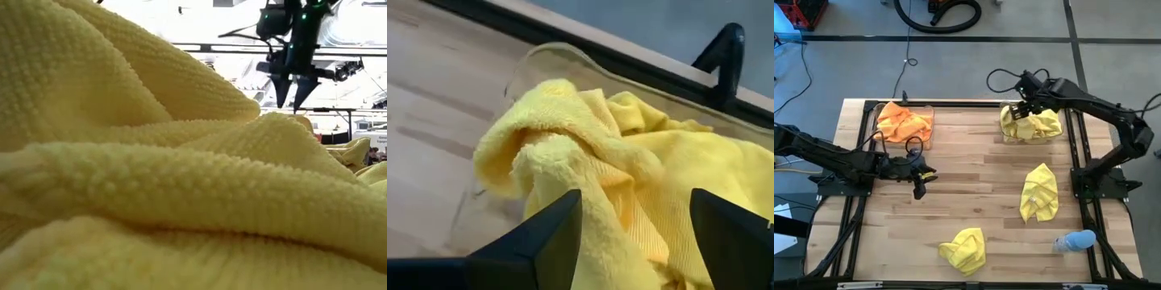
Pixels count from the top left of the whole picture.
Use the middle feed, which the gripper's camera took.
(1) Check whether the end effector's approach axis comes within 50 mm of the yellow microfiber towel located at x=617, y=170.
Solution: Yes.
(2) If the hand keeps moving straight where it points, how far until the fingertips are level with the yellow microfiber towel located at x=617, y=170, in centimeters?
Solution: Moving straight along its axis, the tool tip reaches the level of the yellow microfiber towel located at x=617, y=170 after 7.5 cm.
